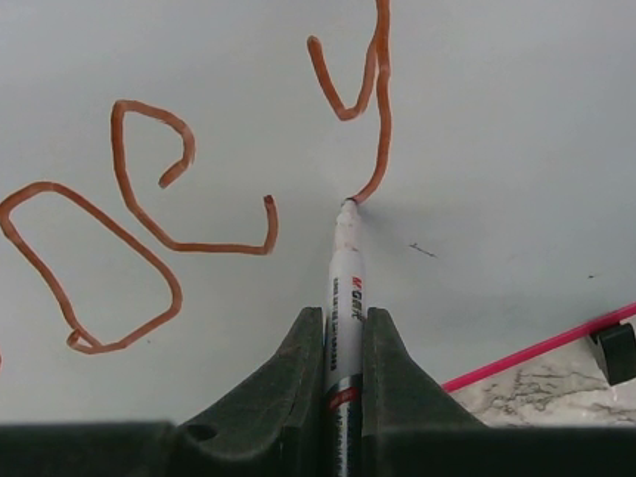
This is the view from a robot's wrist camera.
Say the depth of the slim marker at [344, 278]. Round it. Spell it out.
fifteen centimetres

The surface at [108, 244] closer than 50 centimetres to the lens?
yep

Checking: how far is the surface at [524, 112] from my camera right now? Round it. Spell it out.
sixteen centimetres

